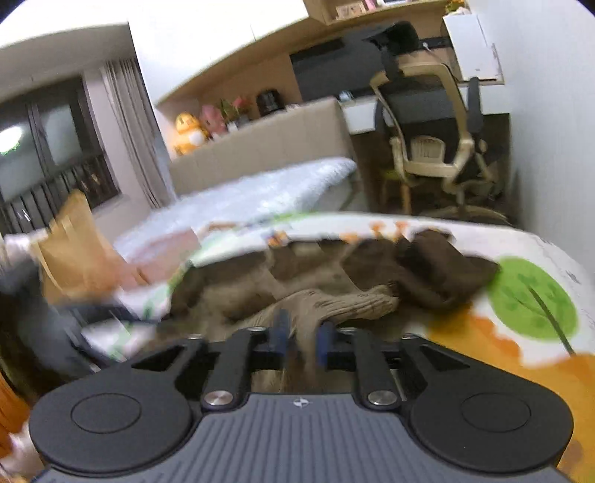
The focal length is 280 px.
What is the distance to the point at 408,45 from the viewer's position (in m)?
0.815

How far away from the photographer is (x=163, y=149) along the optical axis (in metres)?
2.548

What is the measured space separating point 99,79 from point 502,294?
3.545 metres

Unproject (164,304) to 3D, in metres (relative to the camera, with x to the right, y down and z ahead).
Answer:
(-0.303, 0.106, 0.553)

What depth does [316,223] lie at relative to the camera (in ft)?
2.090

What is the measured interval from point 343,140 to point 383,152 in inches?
13.85

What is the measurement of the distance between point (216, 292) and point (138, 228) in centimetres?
156.8

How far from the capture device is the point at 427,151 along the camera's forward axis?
111.7cm

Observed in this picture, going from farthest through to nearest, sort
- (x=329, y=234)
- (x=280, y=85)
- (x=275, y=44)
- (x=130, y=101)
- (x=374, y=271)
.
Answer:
1. (x=130, y=101)
2. (x=280, y=85)
3. (x=275, y=44)
4. (x=329, y=234)
5. (x=374, y=271)

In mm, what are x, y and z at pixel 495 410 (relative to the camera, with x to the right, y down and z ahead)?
(44, 35, 45)

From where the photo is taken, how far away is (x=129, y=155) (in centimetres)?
245.5

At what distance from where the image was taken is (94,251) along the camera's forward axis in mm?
642

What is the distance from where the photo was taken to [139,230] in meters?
1.604

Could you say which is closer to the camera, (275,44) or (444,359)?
(444,359)

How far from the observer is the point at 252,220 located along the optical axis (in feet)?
2.938

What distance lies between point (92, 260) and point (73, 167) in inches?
93.80

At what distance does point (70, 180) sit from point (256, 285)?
9.430ft

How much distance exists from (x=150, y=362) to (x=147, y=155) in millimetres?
3174

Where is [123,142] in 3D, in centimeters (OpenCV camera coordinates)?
(-192.4, -121.8, 237.2)

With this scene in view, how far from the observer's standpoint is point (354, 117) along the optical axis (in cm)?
138.8

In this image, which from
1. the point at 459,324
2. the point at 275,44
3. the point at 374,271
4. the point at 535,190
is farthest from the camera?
the point at 275,44

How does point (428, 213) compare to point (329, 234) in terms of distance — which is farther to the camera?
point (428, 213)
